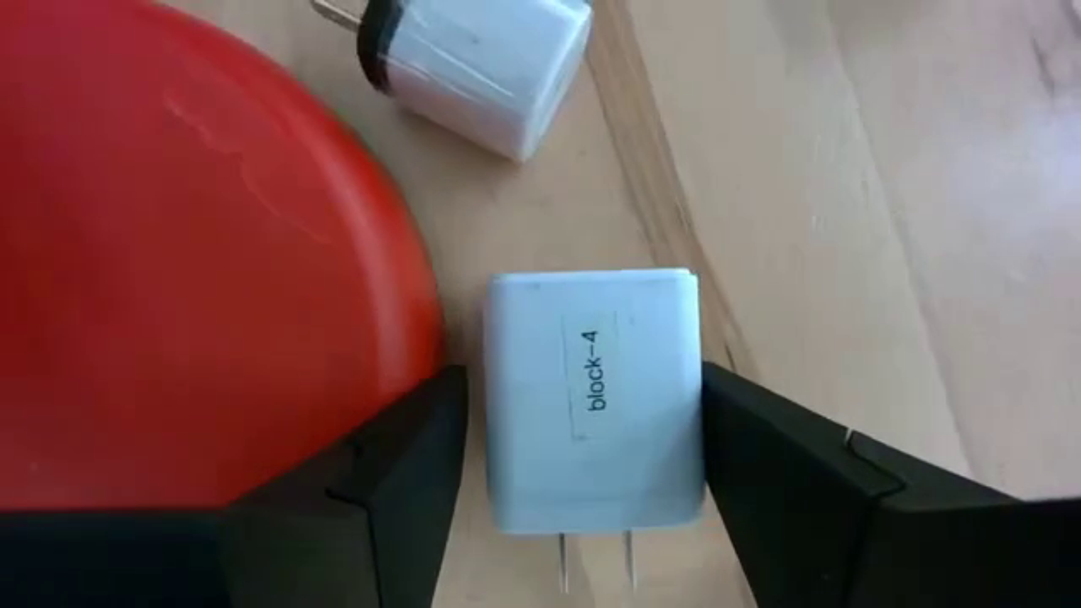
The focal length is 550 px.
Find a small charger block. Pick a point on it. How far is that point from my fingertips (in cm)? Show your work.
Where the fingertips would meet: at (590, 395), depth ≈ 10.9 cm
Small charger block: at (592, 331), depth ≈ 9.3 cm
Forward = object depth - fingertip depth = 9.3 - 10.9 = -1.6 cm
Right of the fingertips ≈ -0.1 cm
Down from the fingertips ≈ -1.3 cm
Total distance = sqrt(forward^2 + right^2 + down^2) = sqrt((-1.6)^2 + (-0.1)^2 + (-1.3)^2) = 2.1 cm
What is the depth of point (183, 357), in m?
0.091
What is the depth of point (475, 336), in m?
0.120
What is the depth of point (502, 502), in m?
0.093
